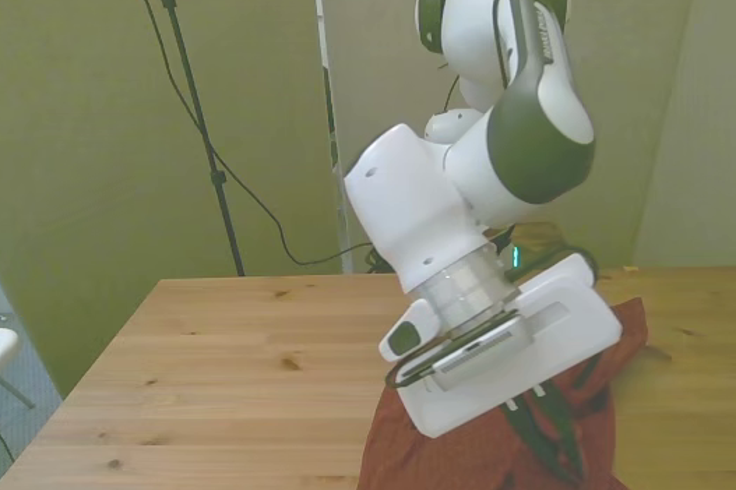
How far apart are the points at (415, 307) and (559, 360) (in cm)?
12.8
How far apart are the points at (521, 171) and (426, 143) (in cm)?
10.9
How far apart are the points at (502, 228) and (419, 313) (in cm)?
12.4
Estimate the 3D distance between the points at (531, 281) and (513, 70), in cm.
18.9
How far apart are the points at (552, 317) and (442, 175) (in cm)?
15.2
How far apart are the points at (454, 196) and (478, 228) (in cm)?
5.1
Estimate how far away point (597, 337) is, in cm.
44.5
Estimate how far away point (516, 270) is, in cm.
46.8
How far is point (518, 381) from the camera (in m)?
0.472
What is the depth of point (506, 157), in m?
0.443
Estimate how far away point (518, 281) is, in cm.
47.1
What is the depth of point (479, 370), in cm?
48.1
